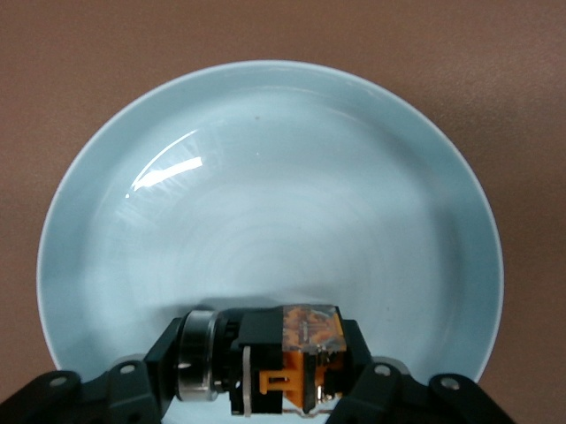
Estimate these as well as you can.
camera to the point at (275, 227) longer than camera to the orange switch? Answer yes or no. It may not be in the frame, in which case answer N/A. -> Yes
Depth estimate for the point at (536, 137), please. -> 14.5 cm
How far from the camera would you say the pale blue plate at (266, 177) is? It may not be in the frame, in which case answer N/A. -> 14.0 cm
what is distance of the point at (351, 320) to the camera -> 15.5 cm
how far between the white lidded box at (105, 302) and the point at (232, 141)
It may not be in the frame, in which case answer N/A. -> N/A
